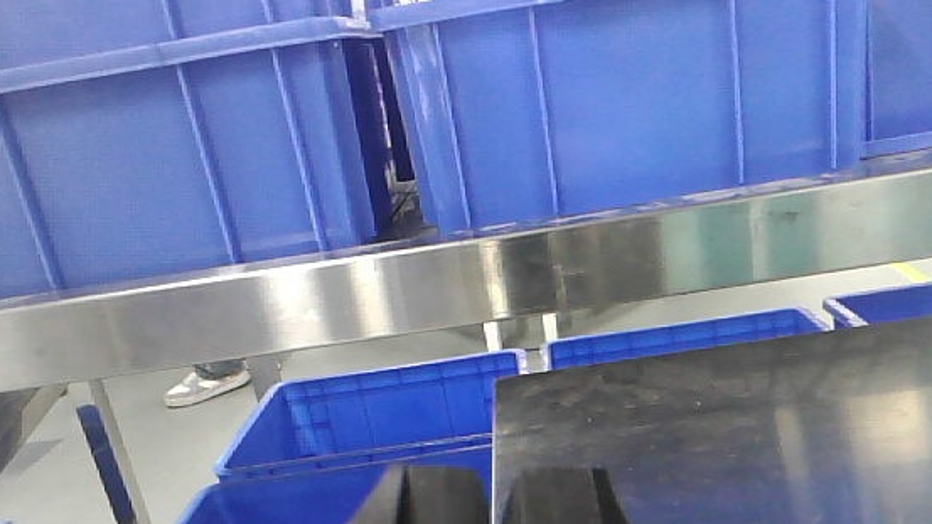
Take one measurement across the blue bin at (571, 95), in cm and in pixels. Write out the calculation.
Actual size ≈ 32.0 cm
Edges: (406, 122), (864, 48)
Size in pixels = √((864 - 406)² + (122 - 48)²) = 464 px
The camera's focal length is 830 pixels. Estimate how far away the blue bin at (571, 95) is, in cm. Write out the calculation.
Depth = focal length · actual size / size in pixels = 830 · 32.0 / 464 = 57.2 cm
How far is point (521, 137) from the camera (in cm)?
59.8
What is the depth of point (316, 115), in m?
0.59
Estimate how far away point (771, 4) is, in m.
0.57
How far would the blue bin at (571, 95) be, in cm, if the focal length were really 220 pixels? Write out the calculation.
Depth = focal length · actual size / size in pixels = 220 · 32.0 / 464 = 15.2 cm
